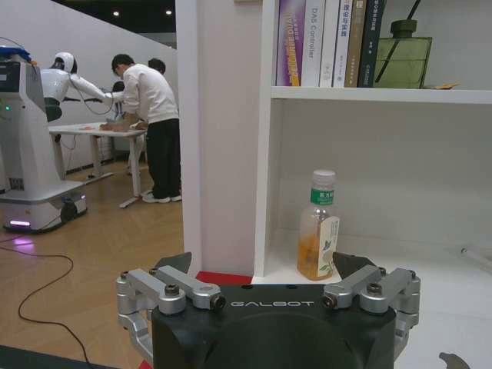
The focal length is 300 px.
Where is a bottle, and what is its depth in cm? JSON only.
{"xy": [318, 237], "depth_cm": 53.9}
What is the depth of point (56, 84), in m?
2.529
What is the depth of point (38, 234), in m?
2.403
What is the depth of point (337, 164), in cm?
72.2
